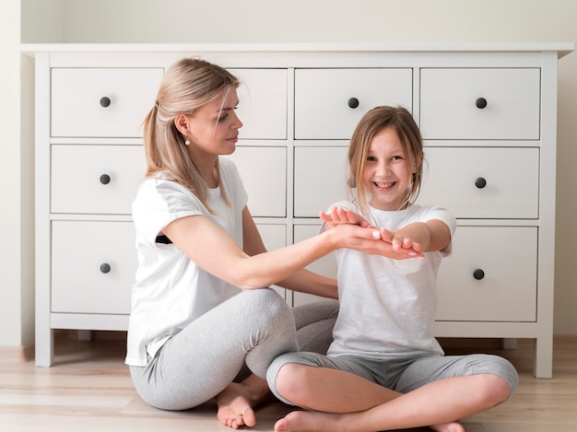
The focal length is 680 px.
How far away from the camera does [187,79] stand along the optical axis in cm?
149

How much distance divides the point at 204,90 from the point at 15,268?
874 mm

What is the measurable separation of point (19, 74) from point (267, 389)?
3.75ft

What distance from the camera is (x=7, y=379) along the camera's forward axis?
1.77 m

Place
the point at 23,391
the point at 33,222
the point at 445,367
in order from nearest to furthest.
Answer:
the point at 445,367 < the point at 23,391 < the point at 33,222

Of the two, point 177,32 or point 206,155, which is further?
point 177,32

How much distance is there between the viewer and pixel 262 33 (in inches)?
88.5

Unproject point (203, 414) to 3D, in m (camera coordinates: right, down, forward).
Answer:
(-0.19, 0.44, 1.48)

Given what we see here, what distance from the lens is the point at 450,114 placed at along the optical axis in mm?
1800

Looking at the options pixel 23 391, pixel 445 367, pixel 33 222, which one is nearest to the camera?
pixel 445 367

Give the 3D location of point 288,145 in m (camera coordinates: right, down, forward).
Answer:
(0.00, -0.19, 1.82)

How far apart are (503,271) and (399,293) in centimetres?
49

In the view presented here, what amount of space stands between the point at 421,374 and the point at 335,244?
0.36 metres

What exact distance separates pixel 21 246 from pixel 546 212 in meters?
1.46

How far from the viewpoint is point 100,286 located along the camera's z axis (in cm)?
186

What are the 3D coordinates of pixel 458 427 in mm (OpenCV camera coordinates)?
(331, 412, 1316)

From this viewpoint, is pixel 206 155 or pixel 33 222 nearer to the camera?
pixel 206 155

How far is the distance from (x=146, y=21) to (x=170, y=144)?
3.11 ft

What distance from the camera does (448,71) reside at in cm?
179

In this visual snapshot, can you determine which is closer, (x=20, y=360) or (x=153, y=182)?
(x=153, y=182)

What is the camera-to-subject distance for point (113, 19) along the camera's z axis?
89.6 inches

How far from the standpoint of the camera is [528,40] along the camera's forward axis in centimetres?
222

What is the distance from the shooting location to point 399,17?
2.23 m
